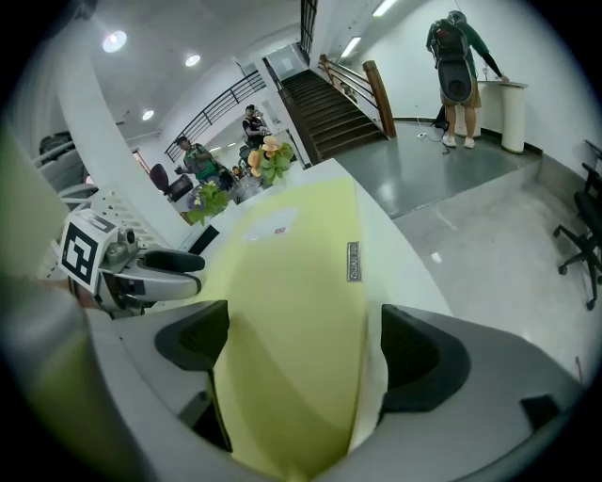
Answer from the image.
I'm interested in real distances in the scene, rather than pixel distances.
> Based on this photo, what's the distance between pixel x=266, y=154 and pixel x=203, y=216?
About 0.22 m.
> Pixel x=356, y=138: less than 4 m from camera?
Yep.
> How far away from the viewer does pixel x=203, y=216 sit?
About 0.32 m.
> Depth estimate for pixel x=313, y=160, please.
About 2.14 m.
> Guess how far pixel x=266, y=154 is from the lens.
About 0.28 m.
